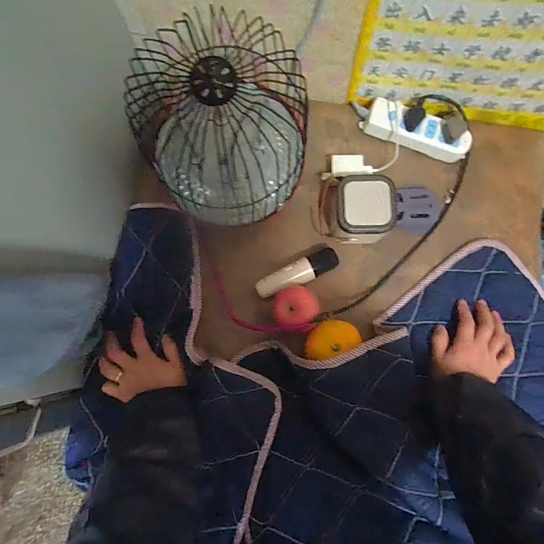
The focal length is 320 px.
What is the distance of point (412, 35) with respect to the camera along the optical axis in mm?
439

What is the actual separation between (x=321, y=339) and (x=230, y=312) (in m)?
0.151

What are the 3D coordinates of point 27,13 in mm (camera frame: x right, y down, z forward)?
(-381, -404, 503)

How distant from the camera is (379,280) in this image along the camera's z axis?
537 millimetres

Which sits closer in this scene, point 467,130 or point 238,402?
point 238,402

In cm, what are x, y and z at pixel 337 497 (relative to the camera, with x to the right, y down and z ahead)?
(9.1, 31.4, 45.1)

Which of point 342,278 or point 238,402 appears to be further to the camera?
point 342,278

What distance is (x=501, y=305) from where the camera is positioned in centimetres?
51.4

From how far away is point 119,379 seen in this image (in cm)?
46.9

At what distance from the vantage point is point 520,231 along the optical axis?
543 millimetres

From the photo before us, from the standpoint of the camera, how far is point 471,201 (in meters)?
0.553

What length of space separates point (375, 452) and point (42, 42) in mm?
824

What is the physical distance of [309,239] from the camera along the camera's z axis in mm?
550

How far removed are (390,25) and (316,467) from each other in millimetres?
618

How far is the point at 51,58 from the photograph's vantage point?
1.812 feet

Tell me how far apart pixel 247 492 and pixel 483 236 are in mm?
543

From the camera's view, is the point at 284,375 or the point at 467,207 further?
the point at 467,207

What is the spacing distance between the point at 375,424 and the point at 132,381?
353 millimetres

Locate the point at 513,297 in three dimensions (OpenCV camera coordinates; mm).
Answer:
(385, 41, 513)

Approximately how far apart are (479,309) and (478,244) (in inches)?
4.24

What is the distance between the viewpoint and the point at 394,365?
1.519ft
